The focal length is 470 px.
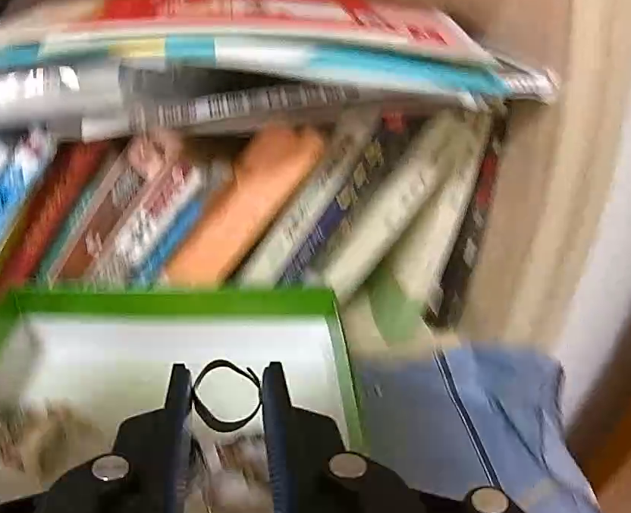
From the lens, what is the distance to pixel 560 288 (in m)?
0.298

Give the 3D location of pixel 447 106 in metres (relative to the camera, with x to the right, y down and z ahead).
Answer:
(0.090, -0.097, 0.289)

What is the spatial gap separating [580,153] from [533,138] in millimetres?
46

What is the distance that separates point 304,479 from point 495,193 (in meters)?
0.333

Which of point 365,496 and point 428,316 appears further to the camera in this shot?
point 428,316

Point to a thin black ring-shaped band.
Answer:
[228, 394]

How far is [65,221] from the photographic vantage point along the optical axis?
1.049 ft

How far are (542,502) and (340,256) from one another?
0.247m

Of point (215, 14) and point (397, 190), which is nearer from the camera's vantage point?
point (215, 14)

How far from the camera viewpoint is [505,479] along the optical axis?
298mm

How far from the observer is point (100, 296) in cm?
34.6

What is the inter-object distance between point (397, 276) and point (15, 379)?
34.5 cm

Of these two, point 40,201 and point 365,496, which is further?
point 40,201

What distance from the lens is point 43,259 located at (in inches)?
13.19

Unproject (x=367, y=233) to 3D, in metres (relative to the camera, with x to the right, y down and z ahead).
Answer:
(0.039, -0.017, 0.349)

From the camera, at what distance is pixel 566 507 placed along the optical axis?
0.262 meters

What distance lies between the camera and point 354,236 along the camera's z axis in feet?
1.169

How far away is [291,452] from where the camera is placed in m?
0.085
